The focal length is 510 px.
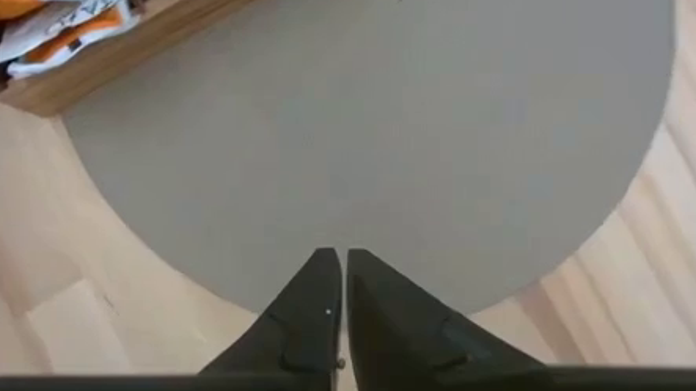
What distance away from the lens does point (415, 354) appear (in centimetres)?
6.5

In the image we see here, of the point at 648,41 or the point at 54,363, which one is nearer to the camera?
the point at 54,363

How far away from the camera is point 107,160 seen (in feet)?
0.924

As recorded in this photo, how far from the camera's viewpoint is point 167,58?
0.287m

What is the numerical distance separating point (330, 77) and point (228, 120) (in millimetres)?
65

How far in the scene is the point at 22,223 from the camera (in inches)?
10.82

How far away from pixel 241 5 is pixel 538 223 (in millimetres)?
219

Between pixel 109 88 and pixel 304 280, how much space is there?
247 mm

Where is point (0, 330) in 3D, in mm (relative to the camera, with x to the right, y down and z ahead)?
(-198, 78, 273)

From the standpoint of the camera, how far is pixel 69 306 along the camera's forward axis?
278mm

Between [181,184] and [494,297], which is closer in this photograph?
[181,184]

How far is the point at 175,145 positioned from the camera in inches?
11.30

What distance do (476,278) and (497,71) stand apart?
4.91 inches

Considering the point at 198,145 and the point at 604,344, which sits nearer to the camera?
the point at 198,145

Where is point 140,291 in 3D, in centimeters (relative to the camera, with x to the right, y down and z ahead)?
(-12.0, 5.5, 28.4)

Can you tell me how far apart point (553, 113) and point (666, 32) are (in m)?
0.090

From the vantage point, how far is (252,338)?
0.216ft

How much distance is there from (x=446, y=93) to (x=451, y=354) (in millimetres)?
262

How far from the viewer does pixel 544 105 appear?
0.318 meters

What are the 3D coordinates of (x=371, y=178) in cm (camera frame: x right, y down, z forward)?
(1.3, -1.0, 30.3)

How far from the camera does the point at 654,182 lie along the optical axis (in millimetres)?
328
